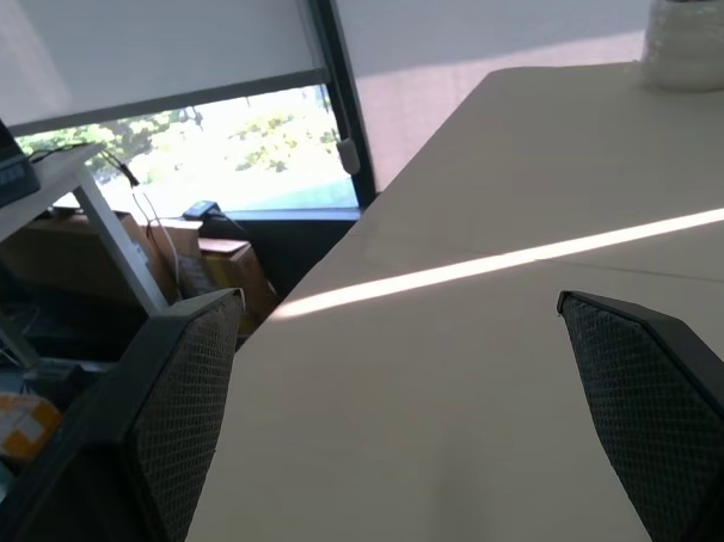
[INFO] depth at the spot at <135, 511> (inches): 2.4
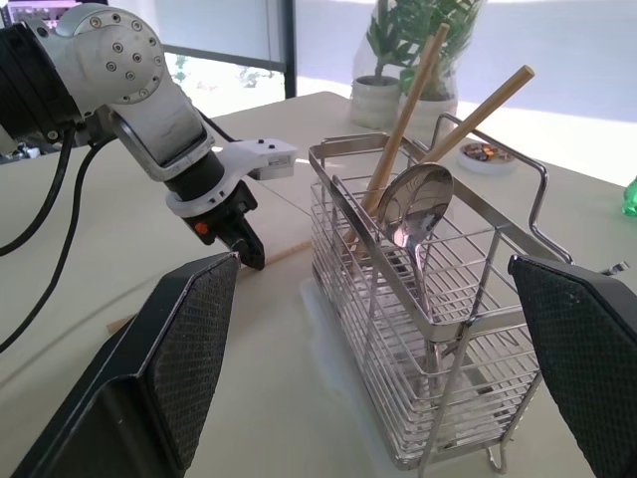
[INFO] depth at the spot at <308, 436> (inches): 10.3
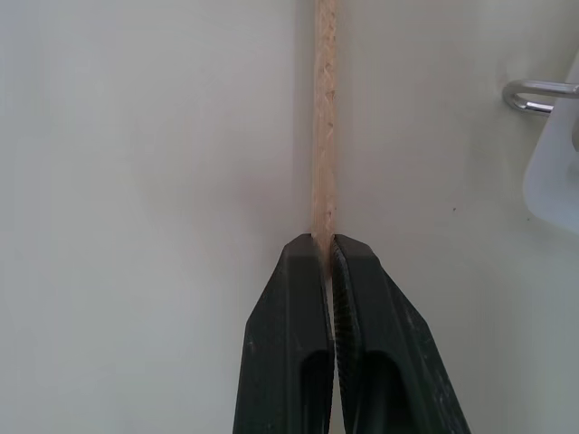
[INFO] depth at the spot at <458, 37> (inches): 3.9
